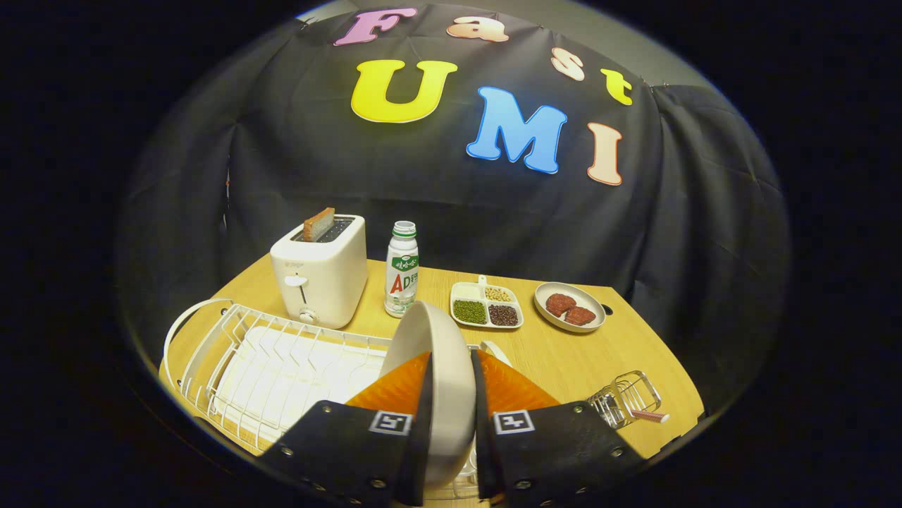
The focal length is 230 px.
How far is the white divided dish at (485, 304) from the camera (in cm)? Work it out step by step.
Real size ~ 15.7 cm
Edges: (449, 302), (519, 302)
Apparent size = 519 - 449 = 70 px
Depth = focal length * real size / apparent size = 230 * 15.7 / 70 = 51.6 cm
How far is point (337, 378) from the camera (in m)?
0.252
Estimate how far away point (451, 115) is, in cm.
57.3
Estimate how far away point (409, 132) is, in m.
0.574
